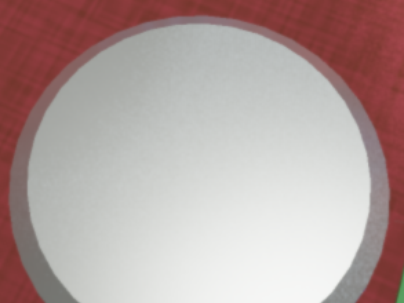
The point at <272, 190> to the can at <199, 207>, how far? Answer: 1.3 centimetres.
What's the distance to the point at <301, 209> from the camera position? Answer: 13.4 centimetres.
Estimate depth: the can at <199, 207>. Answer: 13.4 centimetres.
the depth at the point at <68, 117>? Answer: 13.9 centimetres.
